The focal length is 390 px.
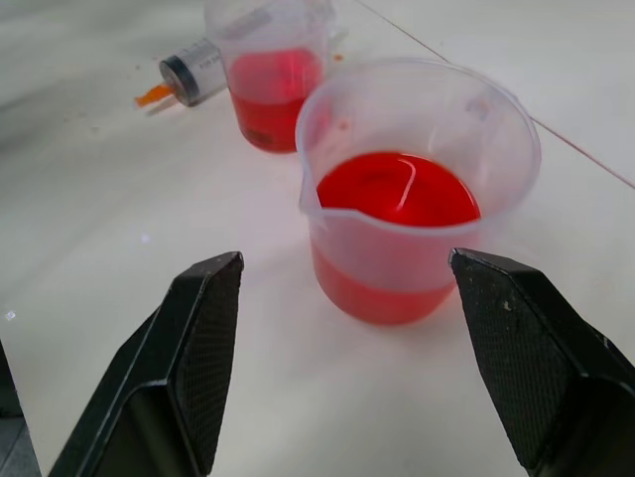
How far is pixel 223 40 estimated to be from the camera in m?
0.227

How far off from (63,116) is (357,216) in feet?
0.972

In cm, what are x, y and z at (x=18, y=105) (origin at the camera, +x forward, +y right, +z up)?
(32.2, -24.0, 10.6)

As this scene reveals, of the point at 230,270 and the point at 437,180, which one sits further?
the point at 437,180

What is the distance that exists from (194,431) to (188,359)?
0.042ft

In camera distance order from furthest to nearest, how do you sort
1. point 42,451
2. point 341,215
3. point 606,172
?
point 606,172
point 42,451
point 341,215

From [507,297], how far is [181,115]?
11.72 inches

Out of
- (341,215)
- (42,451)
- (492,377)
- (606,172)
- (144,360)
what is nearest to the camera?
(144,360)

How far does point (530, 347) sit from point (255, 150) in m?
0.254

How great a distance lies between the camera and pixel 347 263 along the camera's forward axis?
171mm

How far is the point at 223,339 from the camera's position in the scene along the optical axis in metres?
0.082

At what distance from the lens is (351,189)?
22.0cm

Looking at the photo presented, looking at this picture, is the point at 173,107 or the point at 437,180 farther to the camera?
the point at 173,107

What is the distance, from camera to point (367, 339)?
209 millimetres

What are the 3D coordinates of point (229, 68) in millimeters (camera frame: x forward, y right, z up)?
(244, -50, 104)

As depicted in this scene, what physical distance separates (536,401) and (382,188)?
16.8 cm

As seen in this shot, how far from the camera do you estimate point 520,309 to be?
0.071 meters

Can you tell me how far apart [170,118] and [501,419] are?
307 mm

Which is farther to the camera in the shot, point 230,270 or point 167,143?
point 167,143

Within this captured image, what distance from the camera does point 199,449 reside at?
0.218 feet

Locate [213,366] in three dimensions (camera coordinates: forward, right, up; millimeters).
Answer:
(74, -18, -25)

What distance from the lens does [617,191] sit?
26.8 centimetres

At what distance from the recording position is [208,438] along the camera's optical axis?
0.071 meters
